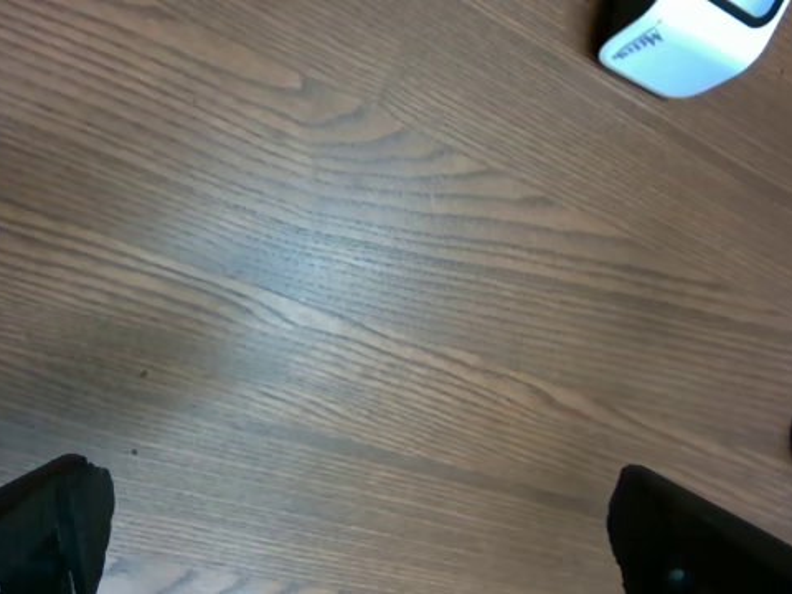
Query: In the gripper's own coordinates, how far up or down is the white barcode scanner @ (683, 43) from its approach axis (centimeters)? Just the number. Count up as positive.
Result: 6.9
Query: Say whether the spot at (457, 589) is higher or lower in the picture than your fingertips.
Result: lower
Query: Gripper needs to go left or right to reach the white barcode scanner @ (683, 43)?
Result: right
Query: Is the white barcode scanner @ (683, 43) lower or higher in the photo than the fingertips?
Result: higher
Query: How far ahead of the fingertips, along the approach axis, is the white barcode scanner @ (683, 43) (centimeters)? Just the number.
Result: 29.8
